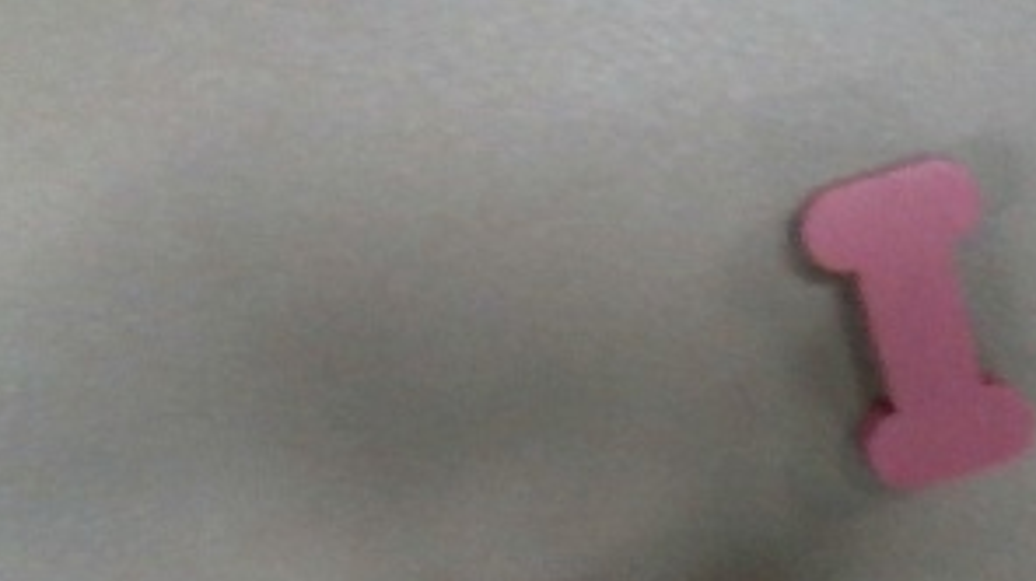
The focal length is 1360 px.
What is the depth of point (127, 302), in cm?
14.3
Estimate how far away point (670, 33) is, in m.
0.134
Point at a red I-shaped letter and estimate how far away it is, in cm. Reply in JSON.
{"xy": [887, 229], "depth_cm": 13.1}
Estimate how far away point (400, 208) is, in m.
0.139
